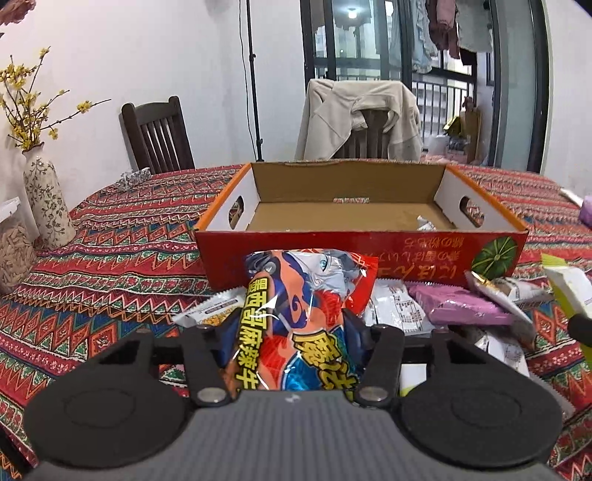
**Give the depth of the red-orange snack bag near <306, 281> relative to the camera. Report lengths in m. Number only.**
0.160

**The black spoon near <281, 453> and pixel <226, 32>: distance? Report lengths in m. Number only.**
Not in this picture

**Could you estimate how far the beige jacket is from the camera? Report lengths in m. Number only.**
1.103

